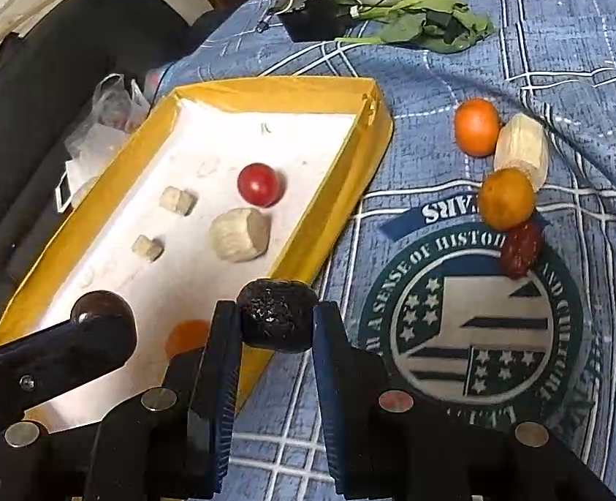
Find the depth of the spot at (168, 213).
36.4 centimetres
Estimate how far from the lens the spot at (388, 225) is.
26.5 centimetres
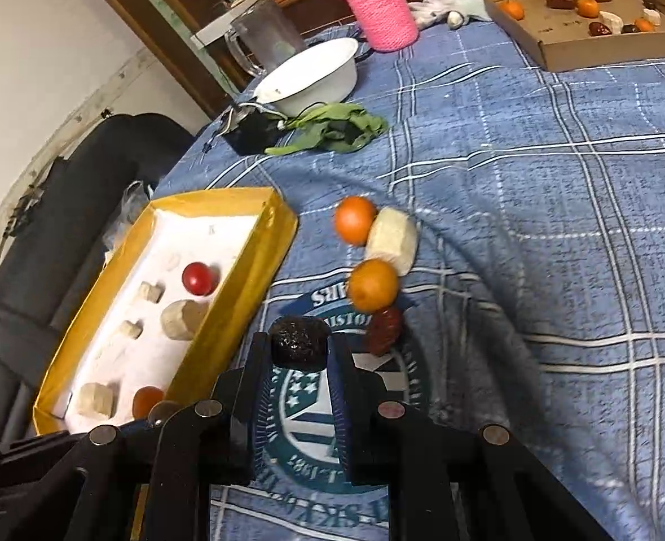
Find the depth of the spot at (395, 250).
20.6 centimetres
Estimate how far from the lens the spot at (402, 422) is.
7.8 centimetres
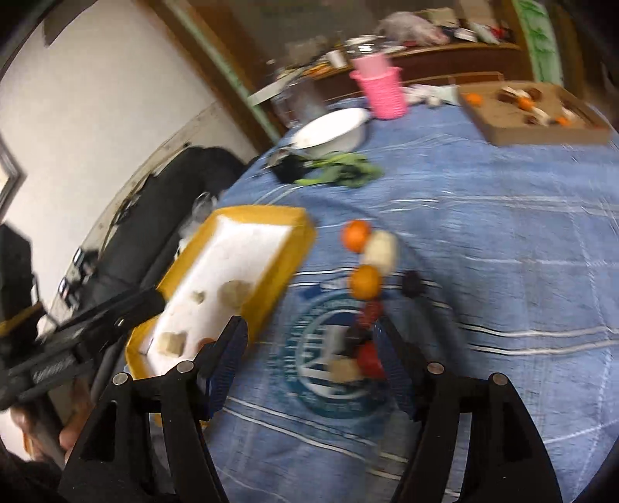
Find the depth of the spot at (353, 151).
38.6 centimetres
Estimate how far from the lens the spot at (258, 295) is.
24.2 centimetres
